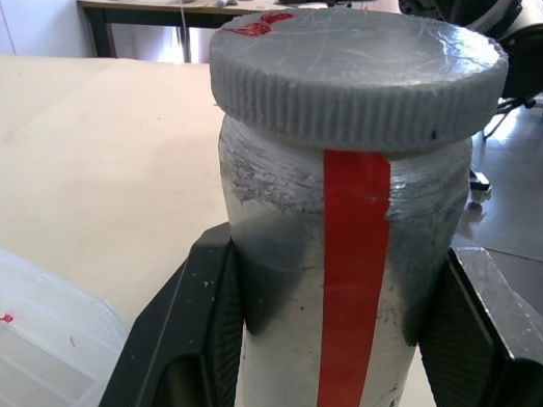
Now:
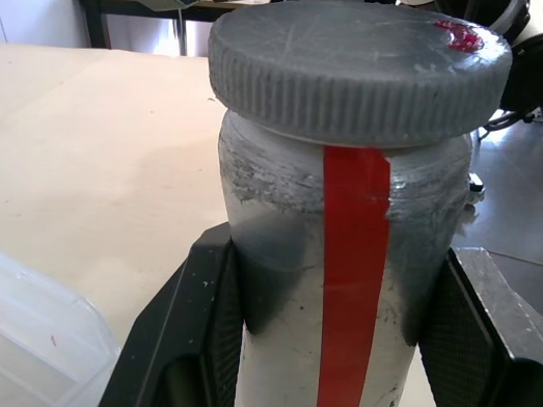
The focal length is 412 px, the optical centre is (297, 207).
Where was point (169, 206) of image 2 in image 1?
[179, 210]
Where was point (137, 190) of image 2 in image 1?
[148, 195]
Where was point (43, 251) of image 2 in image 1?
[58, 256]
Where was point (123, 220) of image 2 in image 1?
[134, 225]
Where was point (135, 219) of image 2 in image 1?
[146, 223]
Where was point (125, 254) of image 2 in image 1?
[138, 258]
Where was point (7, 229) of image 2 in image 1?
[24, 236]
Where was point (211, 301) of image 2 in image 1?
on the gripper
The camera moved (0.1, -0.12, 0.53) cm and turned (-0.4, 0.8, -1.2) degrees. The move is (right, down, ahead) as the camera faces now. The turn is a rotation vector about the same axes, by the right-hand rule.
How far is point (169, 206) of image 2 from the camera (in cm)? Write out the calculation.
Same point in image 1: (179, 210)
Lens distortion: small
With the camera's turn undone = (179, 210) rotated by (0.4, -0.8, 1.2) degrees = (173, 205)
Parallax in x = 173 - 169 = 4 px, too small to triangulate
Estimated depth: about 29.2 cm
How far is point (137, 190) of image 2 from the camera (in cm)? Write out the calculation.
Same point in image 1: (148, 195)
Lens distortion: small
With the camera's turn undone = (148, 195) rotated by (0.4, -0.8, 1.2) degrees = (142, 189)
Parallax in x = 142 - 137 = 5 px, too small to triangulate
Estimated depth: about 30.6 cm
